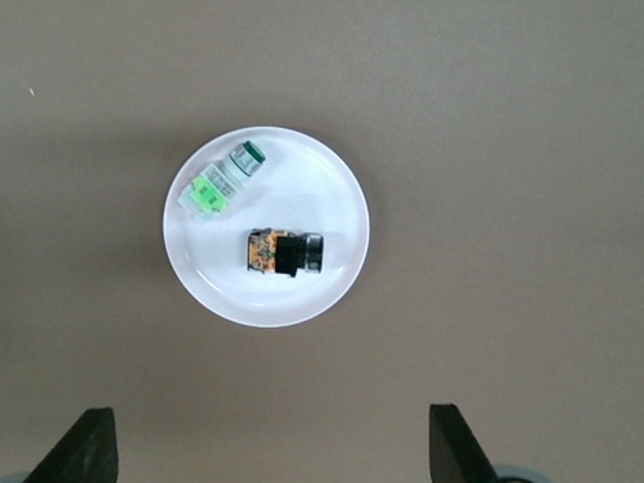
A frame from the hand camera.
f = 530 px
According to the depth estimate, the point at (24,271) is 20 in from the camera.
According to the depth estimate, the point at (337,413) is 21 in from the camera.
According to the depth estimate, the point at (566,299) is 20 in from the camera.
